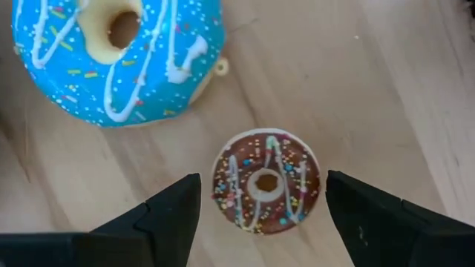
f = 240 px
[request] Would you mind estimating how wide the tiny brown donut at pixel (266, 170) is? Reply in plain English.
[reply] Somewhere near 0.050 m.
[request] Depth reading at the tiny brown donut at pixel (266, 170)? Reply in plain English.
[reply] 0.112 m, roughly.
